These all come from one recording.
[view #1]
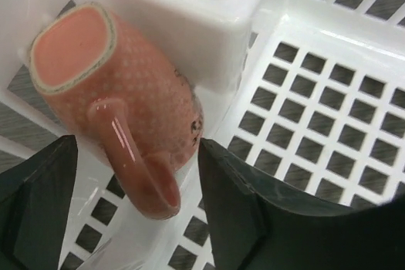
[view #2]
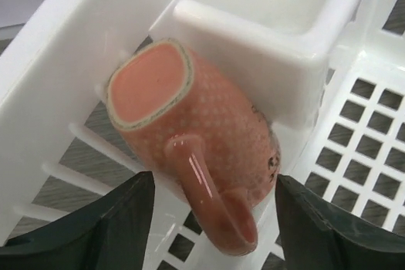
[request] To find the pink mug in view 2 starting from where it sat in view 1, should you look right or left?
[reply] Right.
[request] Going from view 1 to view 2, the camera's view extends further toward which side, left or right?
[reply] Left.
